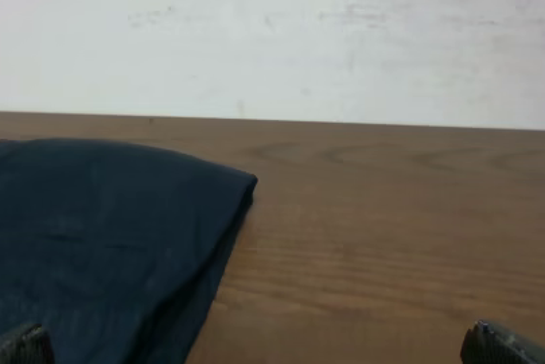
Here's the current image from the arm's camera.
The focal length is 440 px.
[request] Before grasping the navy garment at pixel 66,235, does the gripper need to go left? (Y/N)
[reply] Y.
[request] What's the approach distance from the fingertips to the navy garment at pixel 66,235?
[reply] Roughly 198 millimetres ahead of the tips.
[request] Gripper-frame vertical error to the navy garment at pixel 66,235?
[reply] You'd move 97 millimetres down.
